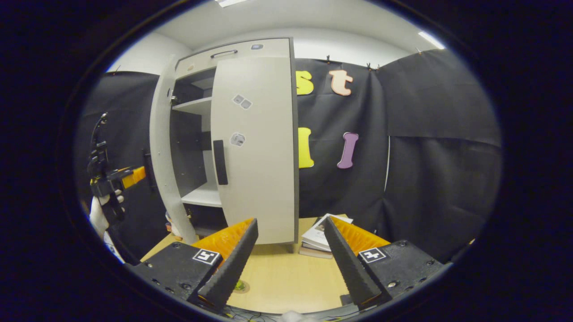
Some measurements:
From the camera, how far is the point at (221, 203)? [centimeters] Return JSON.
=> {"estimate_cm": 44.6}
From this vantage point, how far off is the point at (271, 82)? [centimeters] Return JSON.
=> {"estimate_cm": 37.6}
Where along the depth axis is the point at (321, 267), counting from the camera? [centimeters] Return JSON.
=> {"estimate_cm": 46.9}
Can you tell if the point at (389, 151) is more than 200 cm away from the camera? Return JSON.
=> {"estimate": false}
